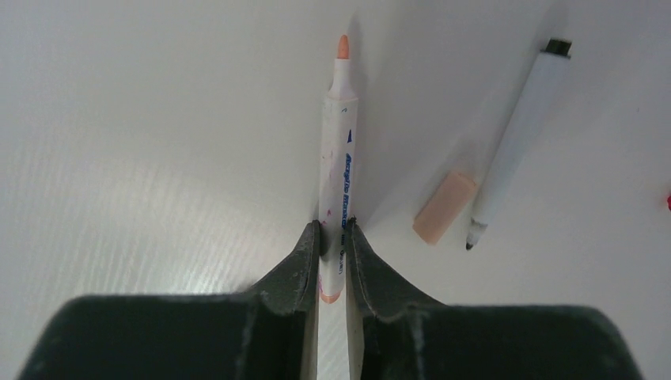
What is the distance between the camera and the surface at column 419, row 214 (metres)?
0.147
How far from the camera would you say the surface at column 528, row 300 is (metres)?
0.168
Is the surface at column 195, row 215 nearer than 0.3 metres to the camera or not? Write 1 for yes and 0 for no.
1
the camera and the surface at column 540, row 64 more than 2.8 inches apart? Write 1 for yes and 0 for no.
1
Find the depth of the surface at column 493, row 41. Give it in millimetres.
118
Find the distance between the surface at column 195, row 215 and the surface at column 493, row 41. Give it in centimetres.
13.6
